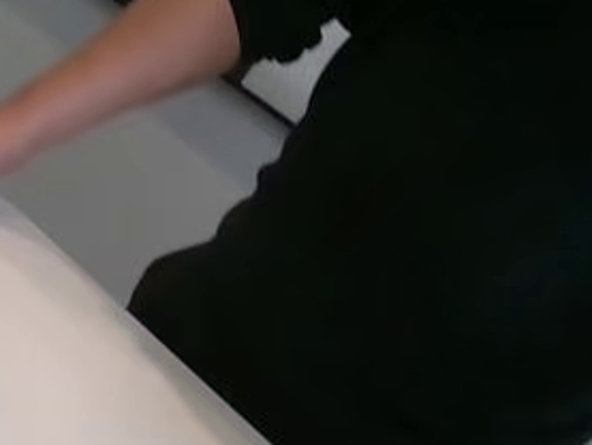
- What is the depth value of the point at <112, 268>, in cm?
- 146.5 cm.
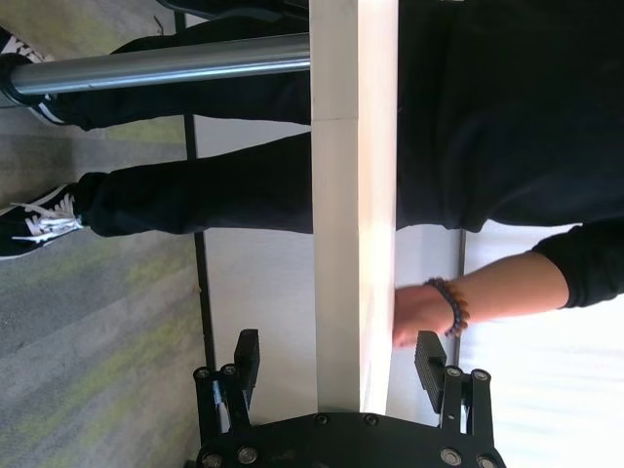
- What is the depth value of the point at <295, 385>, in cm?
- 153.9 cm.
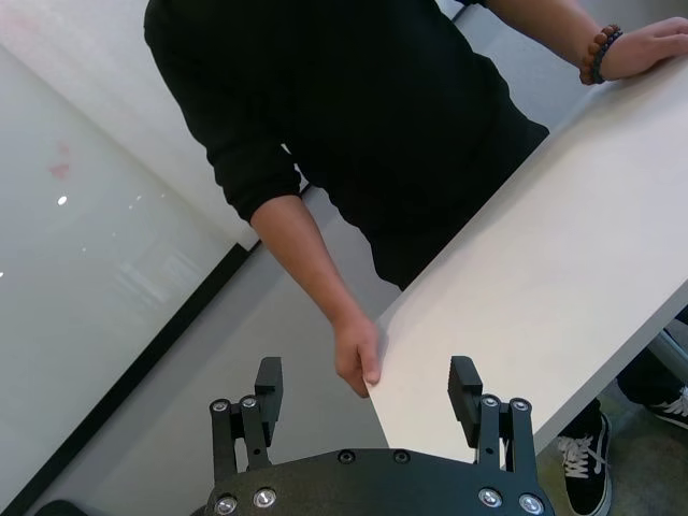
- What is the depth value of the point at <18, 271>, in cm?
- 124.9 cm.
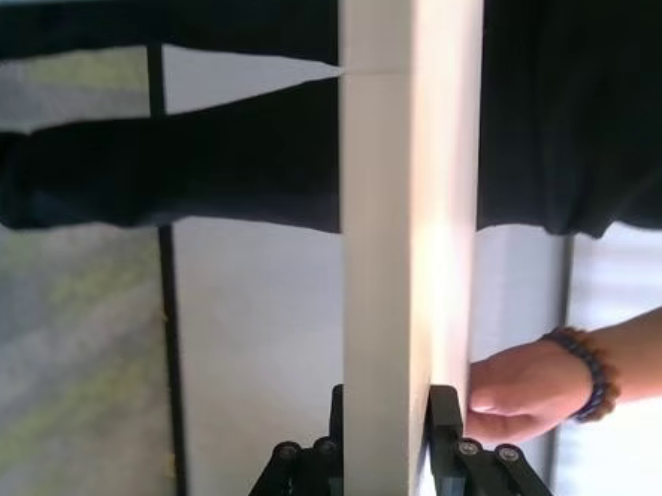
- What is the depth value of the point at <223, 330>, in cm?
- 153.1 cm.
